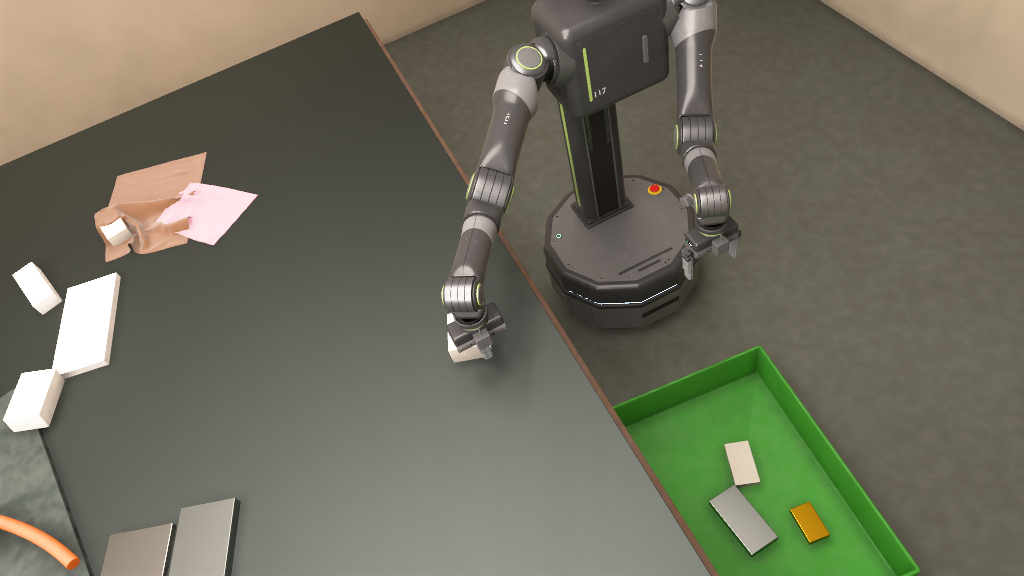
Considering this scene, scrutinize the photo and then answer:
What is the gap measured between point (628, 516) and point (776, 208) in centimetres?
171.5

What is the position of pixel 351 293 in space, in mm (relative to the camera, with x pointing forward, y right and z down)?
(1797, -396, 14)

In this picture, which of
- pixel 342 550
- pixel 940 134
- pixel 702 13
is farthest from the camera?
pixel 940 134

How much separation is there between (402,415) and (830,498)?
1.251 metres

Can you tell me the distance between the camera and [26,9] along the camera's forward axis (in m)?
3.106

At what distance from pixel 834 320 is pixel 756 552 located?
82.8 cm

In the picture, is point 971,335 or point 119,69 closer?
point 971,335

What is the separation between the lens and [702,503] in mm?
2084

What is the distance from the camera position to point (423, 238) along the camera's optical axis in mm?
1862

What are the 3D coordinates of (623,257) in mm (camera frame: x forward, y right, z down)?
(2362, 362, -99)

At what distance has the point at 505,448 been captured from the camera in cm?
146.1

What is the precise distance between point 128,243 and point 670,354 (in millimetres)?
1676

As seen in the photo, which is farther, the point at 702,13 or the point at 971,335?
the point at 971,335

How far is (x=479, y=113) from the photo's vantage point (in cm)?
337.6

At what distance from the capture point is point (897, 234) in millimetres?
2516

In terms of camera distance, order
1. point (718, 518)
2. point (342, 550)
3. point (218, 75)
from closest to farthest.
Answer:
1. point (342, 550)
2. point (718, 518)
3. point (218, 75)

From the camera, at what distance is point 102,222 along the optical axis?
209.8 cm

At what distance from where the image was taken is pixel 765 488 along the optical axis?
2074 mm

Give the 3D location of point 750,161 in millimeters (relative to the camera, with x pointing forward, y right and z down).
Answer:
(2858, 936, -496)

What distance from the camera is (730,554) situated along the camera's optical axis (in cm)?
198.6

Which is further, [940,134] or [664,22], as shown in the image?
[940,134]

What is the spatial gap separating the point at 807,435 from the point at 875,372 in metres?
0.341

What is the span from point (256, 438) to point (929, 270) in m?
2.137
